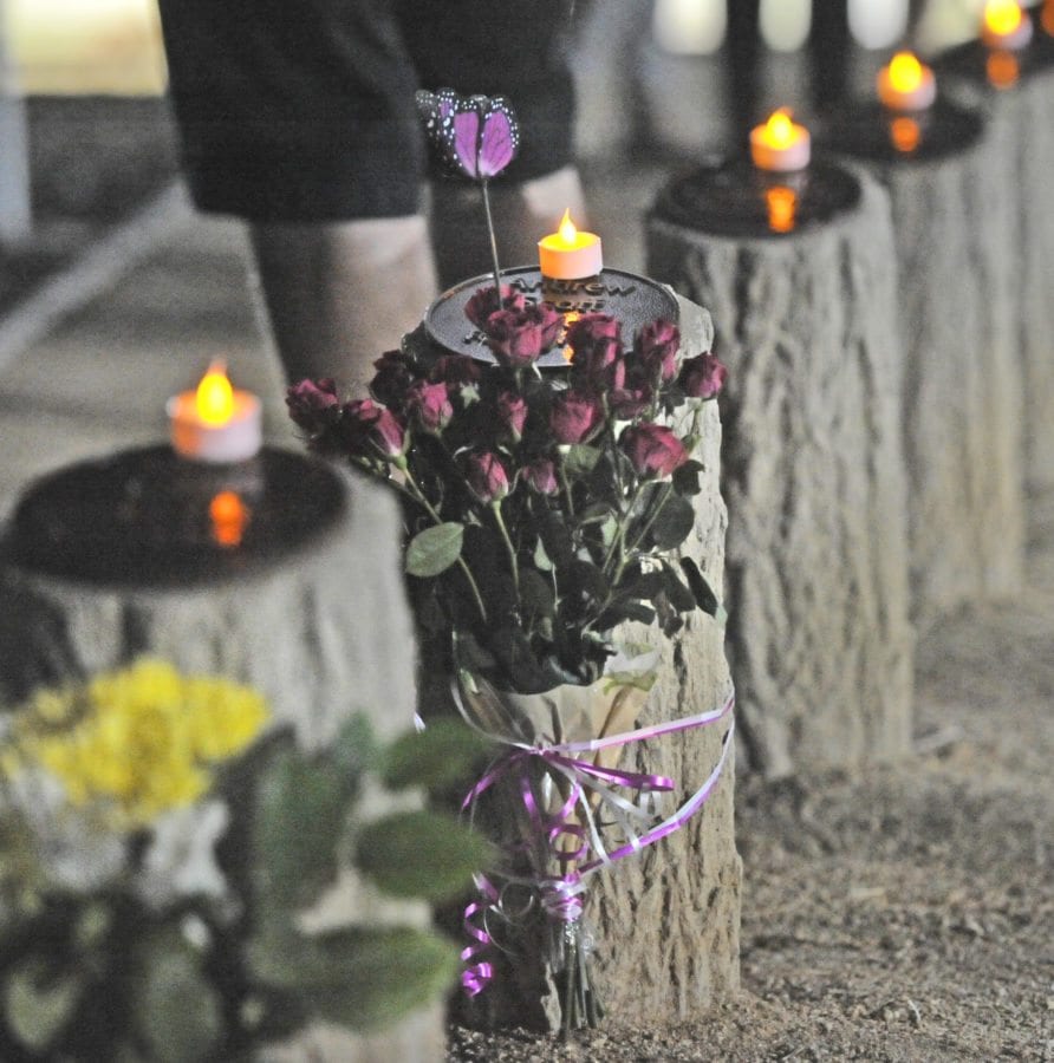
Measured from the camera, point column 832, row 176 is 2.0 m away.
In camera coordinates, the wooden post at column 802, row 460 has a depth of 2.0 m.
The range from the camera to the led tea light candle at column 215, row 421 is 1.4 m.
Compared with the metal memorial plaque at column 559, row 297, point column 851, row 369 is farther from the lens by 0.3 m.
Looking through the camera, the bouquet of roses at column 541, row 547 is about 1.5 m away.
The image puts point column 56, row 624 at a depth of 1.3 m.
